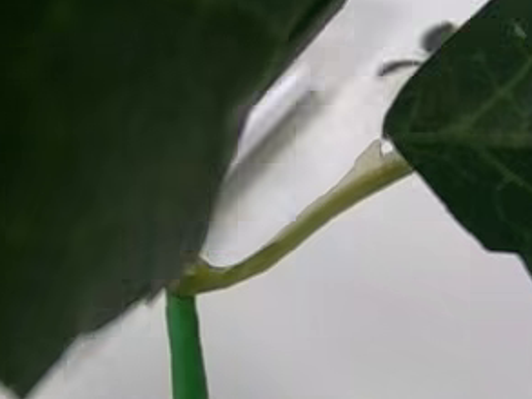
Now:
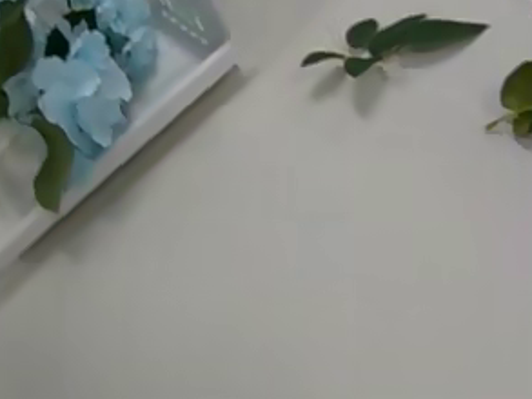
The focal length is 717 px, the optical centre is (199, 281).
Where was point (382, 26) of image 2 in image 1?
[456, 25]
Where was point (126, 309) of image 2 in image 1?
[222, 337]
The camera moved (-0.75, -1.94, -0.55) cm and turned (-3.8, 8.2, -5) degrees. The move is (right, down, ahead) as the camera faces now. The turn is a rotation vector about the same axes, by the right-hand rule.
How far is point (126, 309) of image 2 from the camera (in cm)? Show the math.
Match in image 1: (222, 337)
Lens distortion: small
Without the rotation = (222, 337) rotated by (3.8, -8.2, 5) degrees = (116, 287)
Shift in y = 287 − 309 = -22 px
Pixels from centre = 287 − 281 = 6 px
Depth = (focal length × move down − pixels from centre × move ahead) ÷ shift = (717 × (-1.94) − 6 × (-0.55)) ÷ (-22) = (-1390.98 − (-3.3)) ÷ (-22) = -1387.68 ÷ (-22) = 63.1 cm
